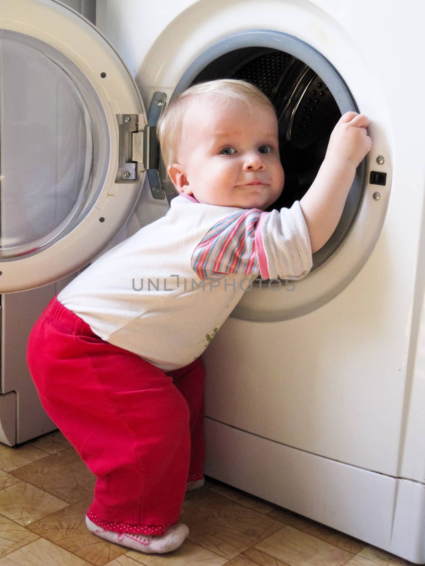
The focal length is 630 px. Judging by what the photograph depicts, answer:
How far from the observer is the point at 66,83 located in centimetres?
101

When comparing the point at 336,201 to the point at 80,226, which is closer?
the point at 336,201

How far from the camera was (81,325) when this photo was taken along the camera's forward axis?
0.95 meters

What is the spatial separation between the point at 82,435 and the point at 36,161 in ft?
1.47

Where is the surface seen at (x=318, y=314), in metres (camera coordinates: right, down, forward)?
(0.15, 0.04, 0.91)

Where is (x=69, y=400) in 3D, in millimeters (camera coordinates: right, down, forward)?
(-217, 180, 964)

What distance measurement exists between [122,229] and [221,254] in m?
0.33

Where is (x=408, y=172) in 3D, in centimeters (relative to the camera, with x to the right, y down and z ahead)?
(25, -14, 80)

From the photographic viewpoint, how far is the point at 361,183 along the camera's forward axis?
0.84 metres

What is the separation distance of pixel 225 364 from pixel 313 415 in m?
0.17

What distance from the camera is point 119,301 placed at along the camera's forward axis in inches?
36.8

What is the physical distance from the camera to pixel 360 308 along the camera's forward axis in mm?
867

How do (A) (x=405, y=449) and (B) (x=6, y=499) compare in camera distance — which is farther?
(B) (x=6, y=499)

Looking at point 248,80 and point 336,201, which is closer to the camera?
point 336,201

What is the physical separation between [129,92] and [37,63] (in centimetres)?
15

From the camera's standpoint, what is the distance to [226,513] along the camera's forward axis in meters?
1.03

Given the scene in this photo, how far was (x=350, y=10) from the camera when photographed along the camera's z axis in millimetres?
810

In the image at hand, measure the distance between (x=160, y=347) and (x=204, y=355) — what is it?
0.14 metres

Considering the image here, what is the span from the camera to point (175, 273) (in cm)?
91

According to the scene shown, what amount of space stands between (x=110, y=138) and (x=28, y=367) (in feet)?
1.37

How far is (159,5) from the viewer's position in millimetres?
1010
